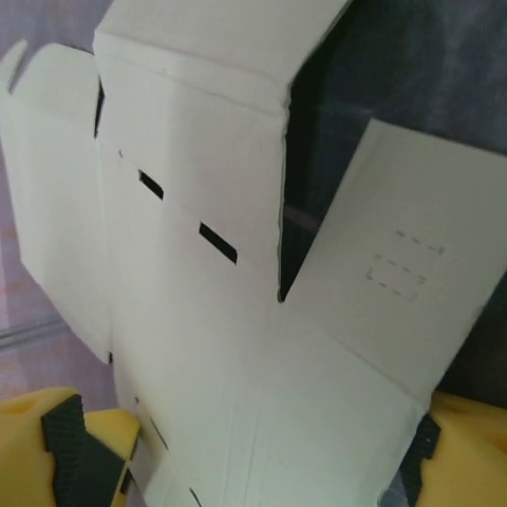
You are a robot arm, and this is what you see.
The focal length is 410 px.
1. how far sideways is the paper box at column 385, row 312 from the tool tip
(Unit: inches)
right 1.1in
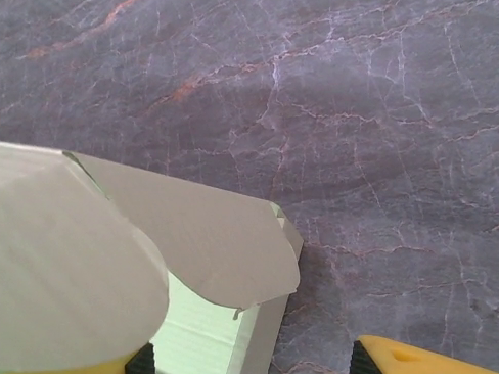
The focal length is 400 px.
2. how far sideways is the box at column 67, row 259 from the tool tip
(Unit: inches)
left 1.2in
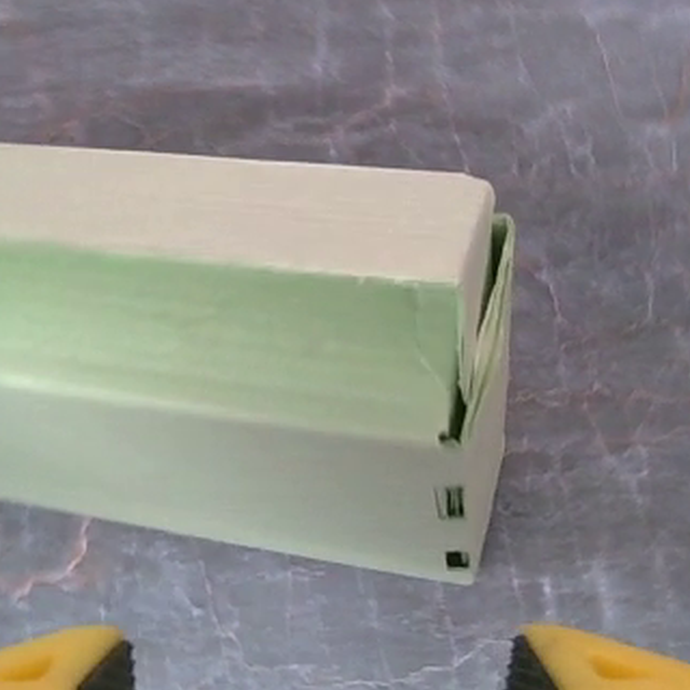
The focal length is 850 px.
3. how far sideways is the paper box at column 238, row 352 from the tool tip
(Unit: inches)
left 0.5in
